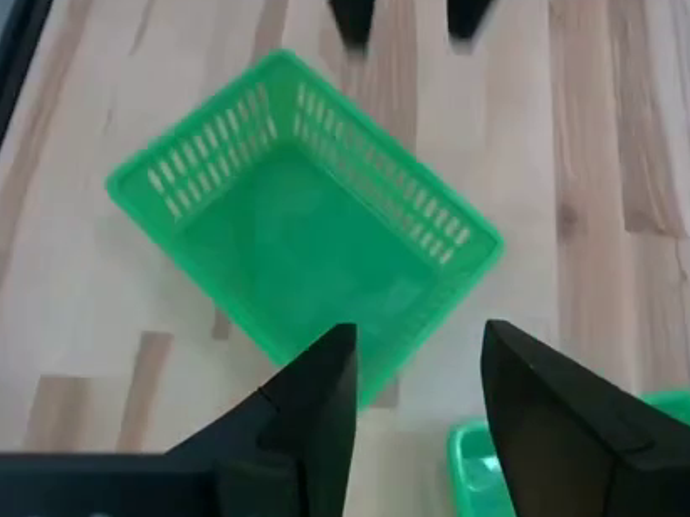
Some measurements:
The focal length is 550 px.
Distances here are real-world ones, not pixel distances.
Operator: So how far is the spot at pixel [407, 57] from the spot at pixel [239, 254]? Answer in a sentence.
Robot: It's about 0.170 meters.
Operator: What depth would a depth sensor at the camera report for the spot at pixel [509, 98]? Tell me briefly.
Robot: 0.347 meters from the camera.
Operator: How much distance separates the camera from the spot at pixel [239, 254]? Tell me briefly.
Robot: Looks like 0.297 meters.
Operator: 0.2 meters: is the spot at pixel [386, 276] farther than that from the camera?
Robot: yes
Operator: Report the depth value at the spot at pixel [407, 57]. Tell me briefly.
Robot: 0.350 meters.
Operator: What's the camera depth reading for the spot at pixel [410, 459]? Tell me briefly.
Robot: About 0.272 meters from the camera.
Operator: Is the spot at pixel [606, 375] farther from the camera than the spot at pixel [546, 484]?
Robot: yes
Operator: I'm wondering how far the spot at pixel [386, 276] is from the spot at pixel [606, 375]. Tell me briefly.
Robot: About 0.133 meters.
